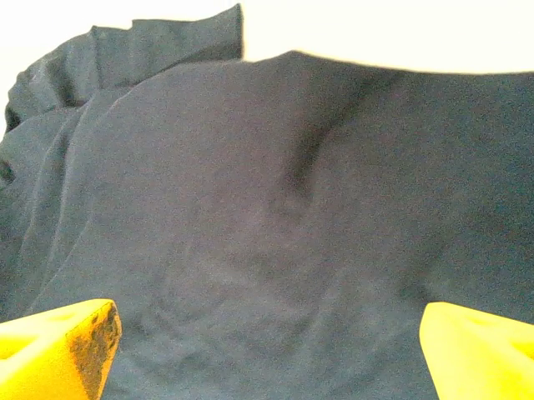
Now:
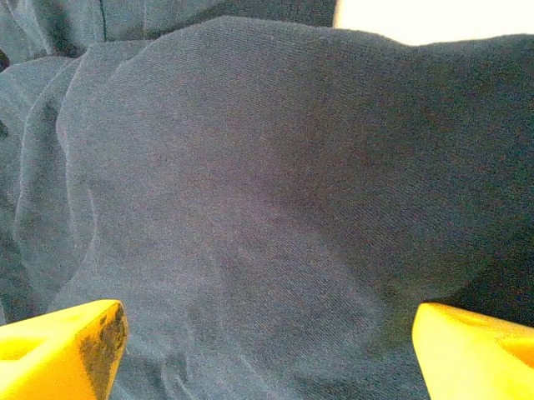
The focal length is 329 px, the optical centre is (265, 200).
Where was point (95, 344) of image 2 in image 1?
on the gripper
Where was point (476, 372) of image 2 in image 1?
on the gripper
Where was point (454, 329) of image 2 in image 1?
on the gripper
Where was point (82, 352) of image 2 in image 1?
on the gripper
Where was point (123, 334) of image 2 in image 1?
on the gripper
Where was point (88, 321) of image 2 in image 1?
on the gripper
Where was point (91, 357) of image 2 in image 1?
on the gripper
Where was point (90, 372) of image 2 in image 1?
on the gripper
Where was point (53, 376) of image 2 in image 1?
on the gripper
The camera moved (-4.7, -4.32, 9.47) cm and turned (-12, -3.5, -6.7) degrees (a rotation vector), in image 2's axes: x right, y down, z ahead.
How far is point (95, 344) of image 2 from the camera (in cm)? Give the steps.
Same point in image 1: it moves with the camera, so can't triangulate
Depth by eye ~ 7.9 cm
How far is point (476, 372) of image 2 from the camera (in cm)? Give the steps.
Same point in image 1: it moves with the camera, so can't triangulate
Depth by eye ~ 6.8 cm
